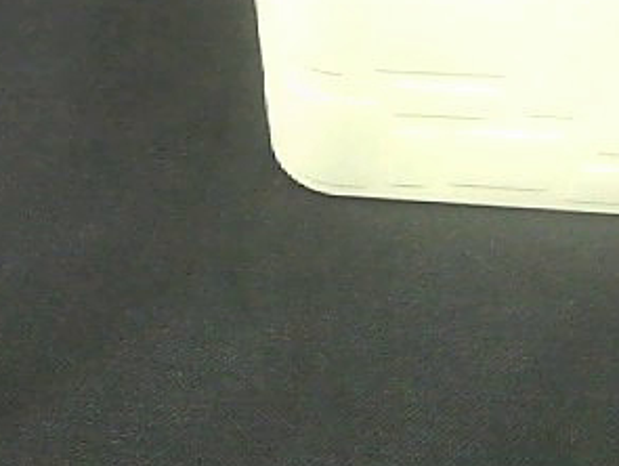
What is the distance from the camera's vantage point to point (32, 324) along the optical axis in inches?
16.29

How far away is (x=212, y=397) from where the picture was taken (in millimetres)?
398

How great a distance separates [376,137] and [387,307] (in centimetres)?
6.9

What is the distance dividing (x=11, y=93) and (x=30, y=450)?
0.182 metres

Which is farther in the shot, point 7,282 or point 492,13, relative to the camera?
point 7,282

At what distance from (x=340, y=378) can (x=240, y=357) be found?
0.040m

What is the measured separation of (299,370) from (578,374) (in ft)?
0.354

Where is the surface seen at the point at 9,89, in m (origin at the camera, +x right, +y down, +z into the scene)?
(-0.141, -0.067, 0.489)

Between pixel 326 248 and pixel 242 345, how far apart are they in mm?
58

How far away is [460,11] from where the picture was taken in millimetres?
354

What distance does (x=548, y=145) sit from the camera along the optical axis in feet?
1.357

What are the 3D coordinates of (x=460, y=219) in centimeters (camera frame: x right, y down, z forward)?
(6.5, -0.6, 45.4)

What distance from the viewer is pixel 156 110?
0.485 metres

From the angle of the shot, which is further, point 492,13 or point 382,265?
point 382,265

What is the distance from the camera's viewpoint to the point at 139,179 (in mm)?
460

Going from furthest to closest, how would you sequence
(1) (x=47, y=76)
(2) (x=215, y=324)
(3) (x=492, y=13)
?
(1) (x=47, y=76) > (2) (x=215, y=324) > (3) (x=492, y=13)

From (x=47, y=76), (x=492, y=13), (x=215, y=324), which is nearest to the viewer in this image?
(x=492, y=13)

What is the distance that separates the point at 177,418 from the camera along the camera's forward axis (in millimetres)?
392

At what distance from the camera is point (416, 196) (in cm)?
45.1

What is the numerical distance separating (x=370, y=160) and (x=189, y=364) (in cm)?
11.0

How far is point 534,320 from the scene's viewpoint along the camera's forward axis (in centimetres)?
42.5

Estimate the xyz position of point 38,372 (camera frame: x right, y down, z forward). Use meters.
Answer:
(-0.103, 0.053, 0.401)

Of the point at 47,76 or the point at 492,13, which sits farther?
the point at 47,76
